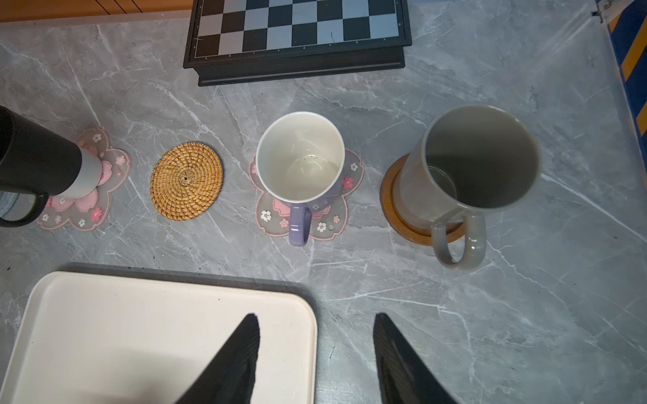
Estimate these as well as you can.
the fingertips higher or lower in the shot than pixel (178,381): higher
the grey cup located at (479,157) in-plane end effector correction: right 15.6 cm, up 2.2 cm
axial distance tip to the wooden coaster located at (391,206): 17.4 cm
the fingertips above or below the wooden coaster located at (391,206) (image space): below
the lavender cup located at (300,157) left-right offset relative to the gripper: left 1.6 cm
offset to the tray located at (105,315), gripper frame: left 26.6 cm, down 17.2 cm, forward 13.6 cm
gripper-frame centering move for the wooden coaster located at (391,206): right 9.3 cm, down 4.5 cm
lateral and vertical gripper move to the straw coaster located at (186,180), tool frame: left 17.8 cm, down 3.9 cm
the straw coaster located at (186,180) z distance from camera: 31.9 cm
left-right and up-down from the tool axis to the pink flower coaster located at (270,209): left 5.6 cm, down 6.2 cm
